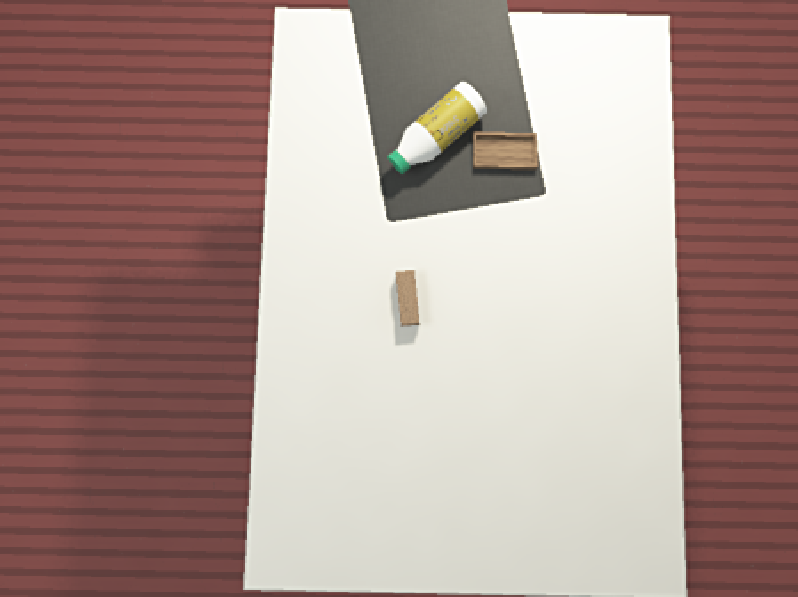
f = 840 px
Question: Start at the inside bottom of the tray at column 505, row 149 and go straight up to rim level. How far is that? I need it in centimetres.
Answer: 0.8

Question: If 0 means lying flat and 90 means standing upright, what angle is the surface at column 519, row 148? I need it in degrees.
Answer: 0

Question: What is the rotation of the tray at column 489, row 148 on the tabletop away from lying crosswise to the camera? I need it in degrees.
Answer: 1

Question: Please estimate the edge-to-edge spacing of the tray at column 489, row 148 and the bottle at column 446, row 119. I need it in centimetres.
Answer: 0.9

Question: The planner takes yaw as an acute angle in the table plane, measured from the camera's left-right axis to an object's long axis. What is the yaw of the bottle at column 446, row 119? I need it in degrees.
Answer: 42

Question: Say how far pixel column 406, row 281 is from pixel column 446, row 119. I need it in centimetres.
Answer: 21.5

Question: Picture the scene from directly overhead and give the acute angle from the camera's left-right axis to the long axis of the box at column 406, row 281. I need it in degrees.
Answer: 84

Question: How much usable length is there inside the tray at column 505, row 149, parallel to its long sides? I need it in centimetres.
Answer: 7.7

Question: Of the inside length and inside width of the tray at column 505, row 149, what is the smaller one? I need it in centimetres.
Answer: 4.0

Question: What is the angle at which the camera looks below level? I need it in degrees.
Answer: 83

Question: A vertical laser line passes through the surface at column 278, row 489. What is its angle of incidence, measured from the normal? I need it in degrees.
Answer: 0

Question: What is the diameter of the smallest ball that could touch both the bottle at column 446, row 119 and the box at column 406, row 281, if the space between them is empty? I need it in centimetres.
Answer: 12.7

